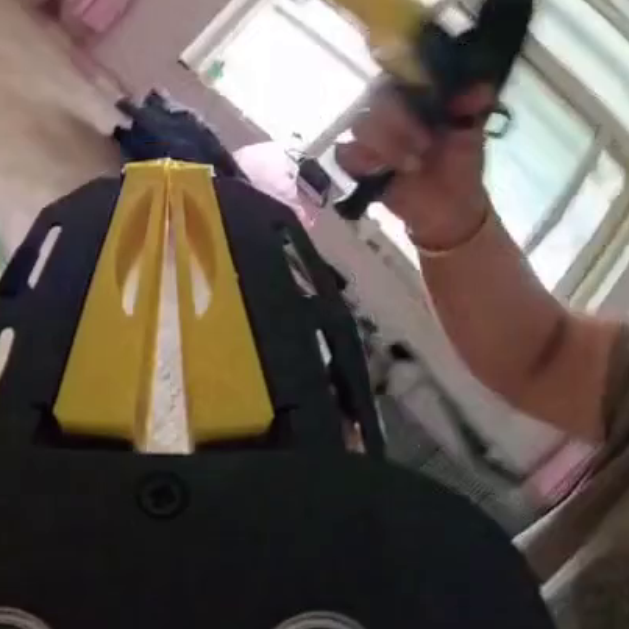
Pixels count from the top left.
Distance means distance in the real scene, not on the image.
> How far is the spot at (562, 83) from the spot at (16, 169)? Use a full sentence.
The real-world distance between the spot at (562, 83) and the spot at (16, 169) is approximately 2.73m.
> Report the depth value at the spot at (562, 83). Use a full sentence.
The spot at (562, 83) has a depth from the camera of 2.16m.
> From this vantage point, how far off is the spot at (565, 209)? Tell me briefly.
The spot at (565, 209) is at a depth of 2.36m.
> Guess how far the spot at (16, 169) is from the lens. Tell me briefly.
The spot at (16, 169) appears at a camera distance of 0.44m.
